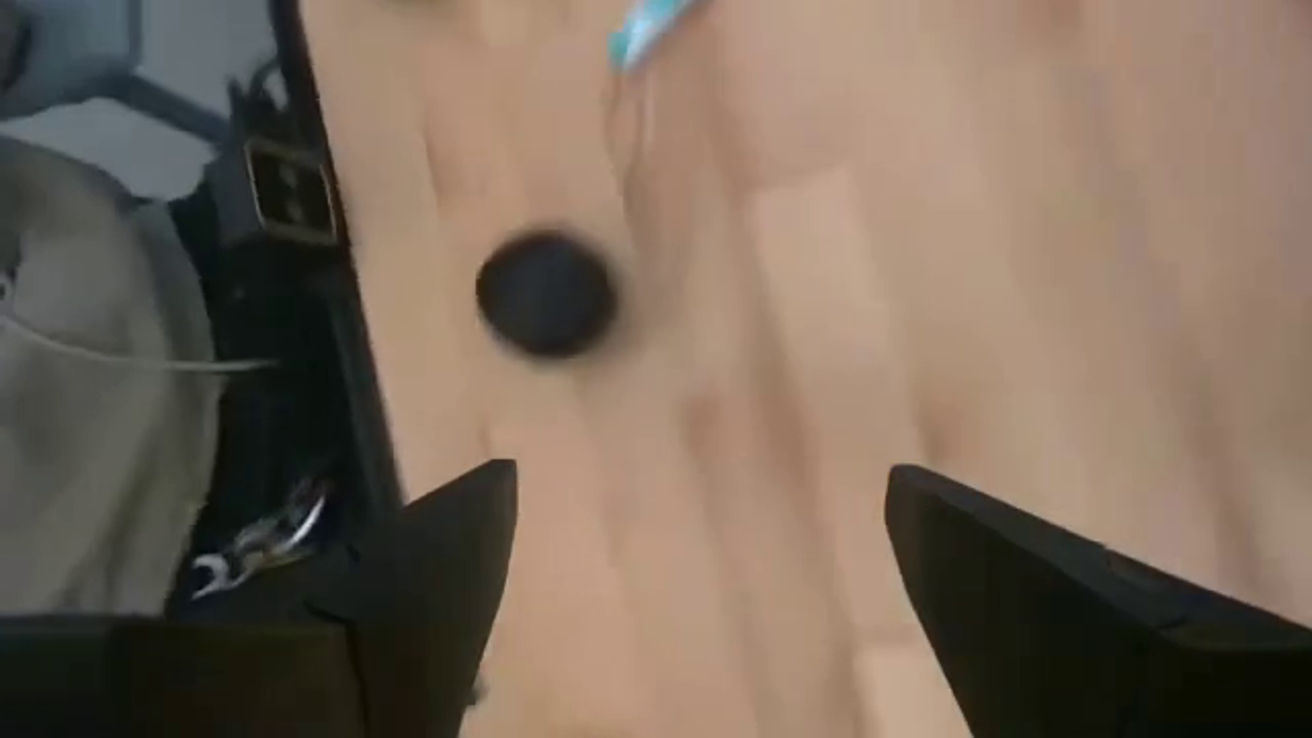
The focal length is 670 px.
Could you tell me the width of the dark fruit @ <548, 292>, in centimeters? 5.1 centimeters
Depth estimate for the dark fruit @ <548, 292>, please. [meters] 0.253 meters
